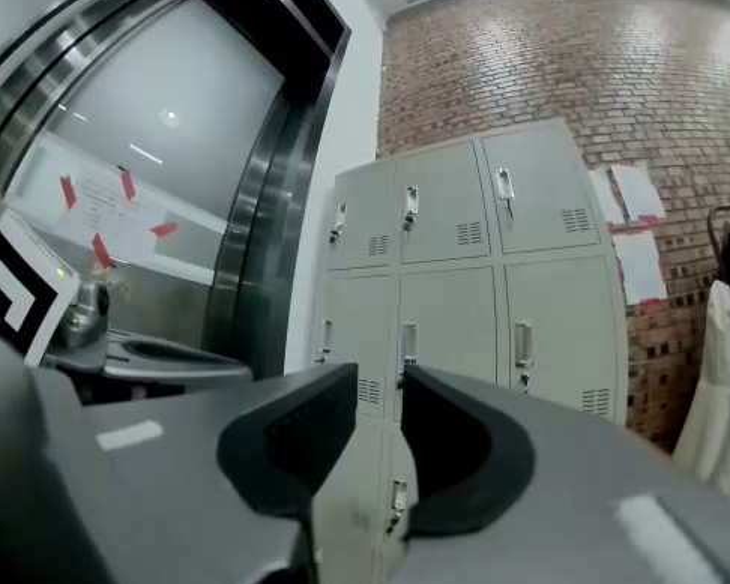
Out of the surface at <290, 389> and the surface at <337, 350>, which one is the farther away?
Answer:
The surface at <337, 350>.
which one is more distant the surface at <256, 338> or the surface at <448, 83>
Answer:
The surface at <448, 83>.
Compare the surface at <202, 185> with the surface at <292, 383>: which one is closer to the camera?
Answer:
The surface at <292, 383>.
How far is the surface at <373, 427> from the surface at <292, 383>, in inches?
Answer:
24.9 inches.
Can you tell how far the surface at <373, 427> is from the camera, in inches?
Answer:
24.1 inches.
The surface at <202, 185> from the surface at <256, 338>, distance, in inches?
Answer:
21.5 inches.
How far apart, point to point, are the surface at <290, 389> and the surface at <337, 350>, in inches?
Answer:
25.9 inches.
